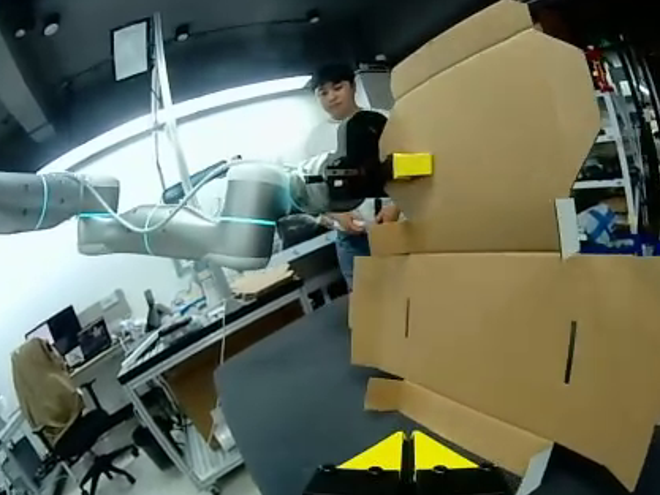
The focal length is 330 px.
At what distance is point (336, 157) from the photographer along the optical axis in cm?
40.2

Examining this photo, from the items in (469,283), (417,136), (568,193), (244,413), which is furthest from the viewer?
(244,413)

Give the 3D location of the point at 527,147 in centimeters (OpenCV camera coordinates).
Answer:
(13.4, -7.7, 20.0)

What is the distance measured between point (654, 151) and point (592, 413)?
2489mm

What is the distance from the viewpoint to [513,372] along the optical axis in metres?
0.206

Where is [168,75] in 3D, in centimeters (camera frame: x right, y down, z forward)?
(-171.8, -179.2, 278.9)

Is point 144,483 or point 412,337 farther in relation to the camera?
point 144,483

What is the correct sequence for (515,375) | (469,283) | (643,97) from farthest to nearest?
(643,97), (469,283), (515,375)

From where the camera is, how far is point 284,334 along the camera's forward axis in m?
0.748

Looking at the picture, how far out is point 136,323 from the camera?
2.384m

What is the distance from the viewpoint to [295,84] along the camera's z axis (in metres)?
3.334

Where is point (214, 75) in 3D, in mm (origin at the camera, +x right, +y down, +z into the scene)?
(-1273, -1809, 3001)

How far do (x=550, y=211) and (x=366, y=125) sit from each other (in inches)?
10.07

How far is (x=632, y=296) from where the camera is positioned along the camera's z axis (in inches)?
4.82

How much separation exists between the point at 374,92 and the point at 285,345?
12.259ft

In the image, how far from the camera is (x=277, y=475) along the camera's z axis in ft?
0.959

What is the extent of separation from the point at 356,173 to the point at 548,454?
34.0cm

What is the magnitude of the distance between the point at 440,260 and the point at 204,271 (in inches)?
61.07

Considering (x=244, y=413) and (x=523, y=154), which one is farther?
(x=244, y=413)

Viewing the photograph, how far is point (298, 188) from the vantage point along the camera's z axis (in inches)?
20.59

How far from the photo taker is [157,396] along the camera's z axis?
2100 mm

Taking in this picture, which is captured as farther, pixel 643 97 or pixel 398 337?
pixel 643 97

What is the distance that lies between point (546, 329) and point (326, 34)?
4.227 meters
